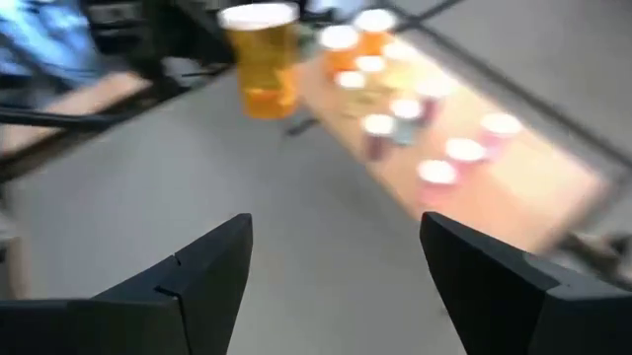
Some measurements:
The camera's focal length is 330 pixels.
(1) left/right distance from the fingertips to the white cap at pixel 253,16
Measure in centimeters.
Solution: Approximately 4.5 centimeters to the left.
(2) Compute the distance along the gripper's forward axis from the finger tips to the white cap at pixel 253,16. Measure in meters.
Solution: I'd say 0.109 meters.
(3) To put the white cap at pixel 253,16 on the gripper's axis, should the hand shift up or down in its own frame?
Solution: It's up in the gripper's frame.
